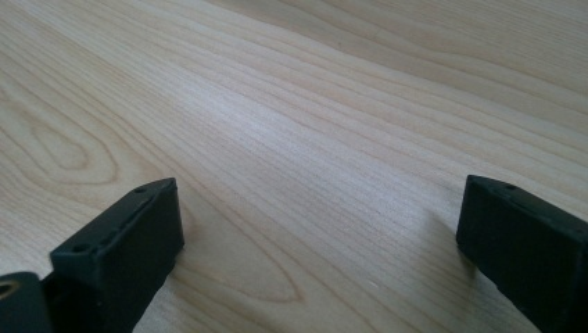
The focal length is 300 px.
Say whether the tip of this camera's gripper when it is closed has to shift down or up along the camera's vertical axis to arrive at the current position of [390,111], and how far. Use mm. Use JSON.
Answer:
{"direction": "up", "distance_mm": 29}

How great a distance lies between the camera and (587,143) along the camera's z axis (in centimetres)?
11.6

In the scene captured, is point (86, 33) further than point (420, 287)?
Yes

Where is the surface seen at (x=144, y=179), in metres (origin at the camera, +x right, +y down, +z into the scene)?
(-0.053, 0.005, 0.108)

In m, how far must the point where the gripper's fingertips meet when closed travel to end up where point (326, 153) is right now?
0.01

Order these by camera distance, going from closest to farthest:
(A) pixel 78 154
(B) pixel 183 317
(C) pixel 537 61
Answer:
(B) pixel 183 317 < (A) pixel 78 154 < (C) pixel 537 61

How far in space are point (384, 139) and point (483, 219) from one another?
0.157ft

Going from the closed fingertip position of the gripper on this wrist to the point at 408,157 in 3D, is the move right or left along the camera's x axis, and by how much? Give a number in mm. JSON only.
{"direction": "right", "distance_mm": 34}

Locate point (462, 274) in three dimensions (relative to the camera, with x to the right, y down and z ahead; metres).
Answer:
(0.053, 0.034, 0.094)

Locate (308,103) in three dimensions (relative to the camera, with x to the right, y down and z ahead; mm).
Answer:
(6, -26, 124)

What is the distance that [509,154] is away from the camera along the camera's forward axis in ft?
0.37

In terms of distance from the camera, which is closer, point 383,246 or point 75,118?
point 383,246

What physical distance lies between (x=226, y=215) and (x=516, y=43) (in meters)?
0.15

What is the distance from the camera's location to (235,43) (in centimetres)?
14.0

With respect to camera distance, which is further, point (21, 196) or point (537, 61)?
point (537, 61)

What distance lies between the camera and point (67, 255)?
49 millimetres

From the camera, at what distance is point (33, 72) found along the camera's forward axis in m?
0.13

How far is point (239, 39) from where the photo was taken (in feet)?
0.46

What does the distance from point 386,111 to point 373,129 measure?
0.01m

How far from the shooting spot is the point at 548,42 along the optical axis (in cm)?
14.1

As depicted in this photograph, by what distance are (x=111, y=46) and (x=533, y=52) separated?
195 millimetres

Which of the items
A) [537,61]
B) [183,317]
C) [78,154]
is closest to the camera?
[183,317]

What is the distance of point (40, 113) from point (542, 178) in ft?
0.64

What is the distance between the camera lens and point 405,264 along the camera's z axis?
95 mm

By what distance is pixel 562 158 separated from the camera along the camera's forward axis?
113 millimetres

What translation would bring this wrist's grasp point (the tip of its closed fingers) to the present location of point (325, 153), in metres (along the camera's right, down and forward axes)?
(0.003, -0.011, 0.001)

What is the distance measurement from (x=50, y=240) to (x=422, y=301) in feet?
0.39
